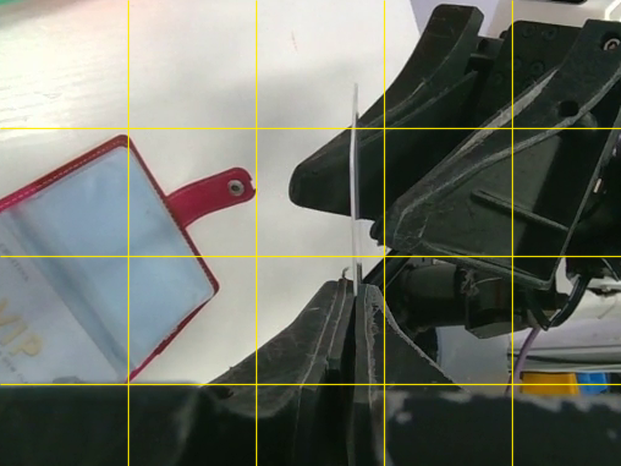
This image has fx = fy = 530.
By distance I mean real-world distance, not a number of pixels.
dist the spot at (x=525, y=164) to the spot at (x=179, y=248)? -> 19.8 centimeters
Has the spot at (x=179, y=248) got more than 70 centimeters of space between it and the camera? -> No
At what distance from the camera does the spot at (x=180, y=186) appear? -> 32.3 centimeters
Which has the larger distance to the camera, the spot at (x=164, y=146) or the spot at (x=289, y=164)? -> The spot at (x=289, y=164)
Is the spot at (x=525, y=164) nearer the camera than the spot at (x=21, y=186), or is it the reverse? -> The spot at (x=525, y=164)
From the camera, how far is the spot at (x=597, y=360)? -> 69.8 centimeters
